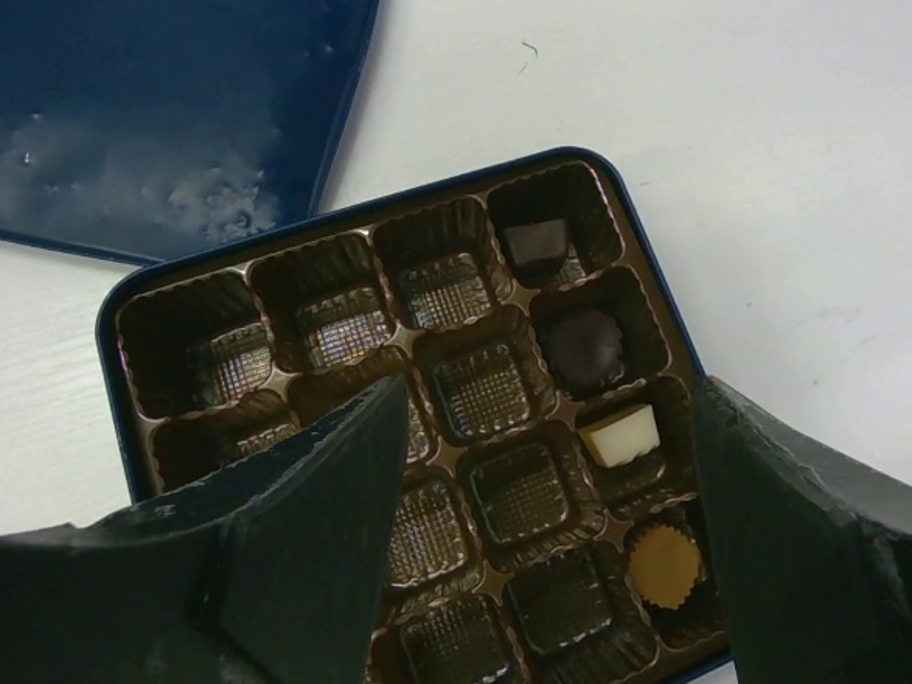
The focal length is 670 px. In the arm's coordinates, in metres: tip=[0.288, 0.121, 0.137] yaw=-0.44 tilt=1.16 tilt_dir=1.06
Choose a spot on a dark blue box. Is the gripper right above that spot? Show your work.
Dark blue box: pixel (118, 389)
Going straight down, the gripper lands at: (511, 428)
Offset right in the image ≈ -0.124 m
Offset up in the image ≈ 0.009 m
Image right, in the arm's axes = (cos(yaw), sin(yaw)) = (cos(-0.44), sin(-0.44)) = (0.905, -0.426)
Image up, in the arm's axes = (-sin(yaw), cos(yaw)) = (0.426, 0.905)
Move = offset right × image right + offset up × image up = -0.124 × (0.905, -0.426) + 0.009 × (0.426, 0.905) = (-0.108, 0.061) m
Target = tip + move = (0.288, 0.121) + (-0.108, 0.061) = (0.180, 0.182) m
Length of the move = √((-0.108)² + 0.061²) = 0.124 m
Lined up (within 0.02 m)? 0.124 ≥ 0.02, so no
